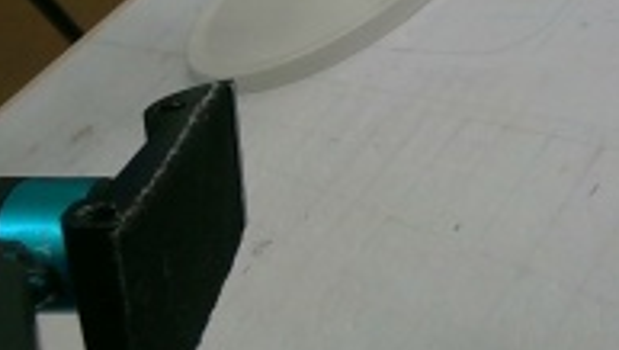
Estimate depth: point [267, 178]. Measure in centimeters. 30.5 centimeters
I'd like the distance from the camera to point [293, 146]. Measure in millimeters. 312 millimeters
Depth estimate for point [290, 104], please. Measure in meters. 0.340 meters
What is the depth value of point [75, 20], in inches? 76.6 inches
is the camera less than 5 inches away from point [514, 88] no
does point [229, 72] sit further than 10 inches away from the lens yes
